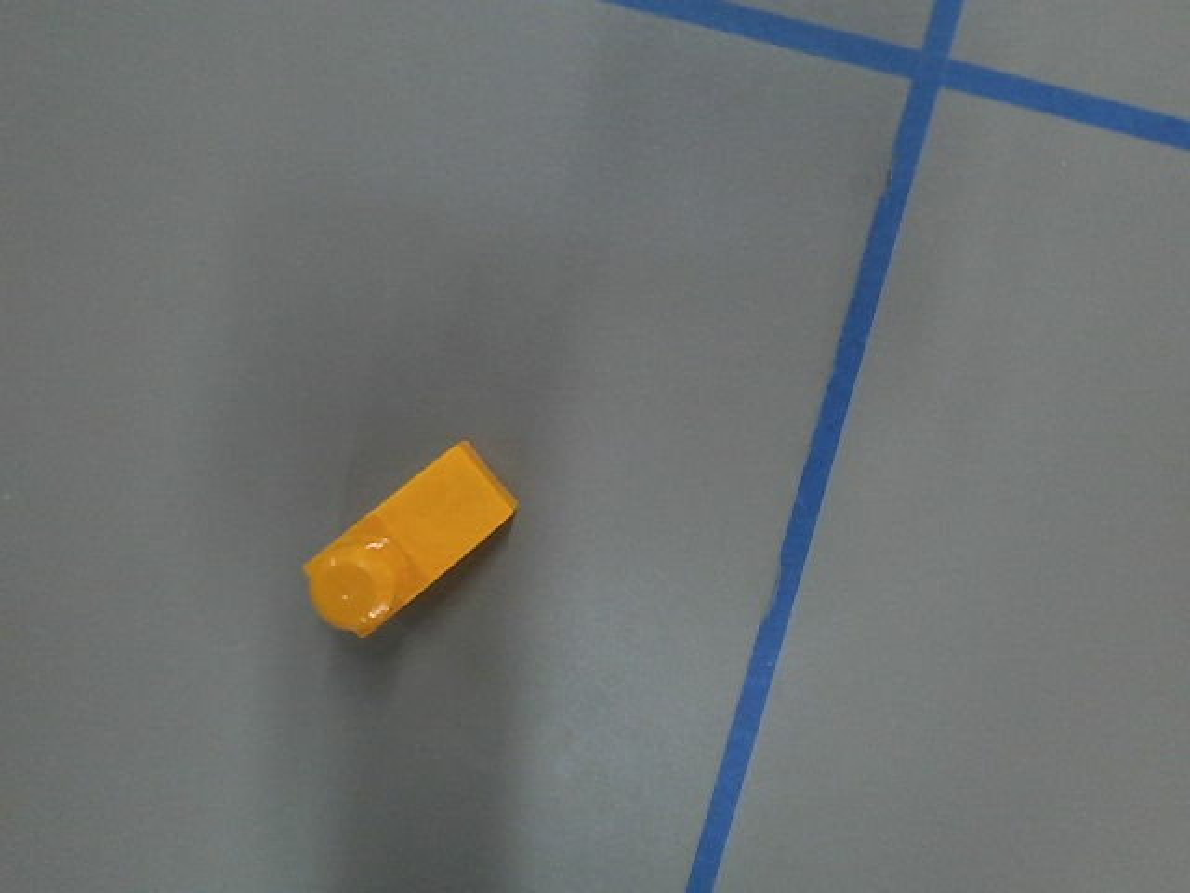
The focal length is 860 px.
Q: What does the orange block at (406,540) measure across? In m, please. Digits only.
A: 0.031
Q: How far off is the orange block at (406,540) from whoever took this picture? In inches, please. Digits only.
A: 11.1
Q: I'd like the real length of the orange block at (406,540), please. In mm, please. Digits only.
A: 72
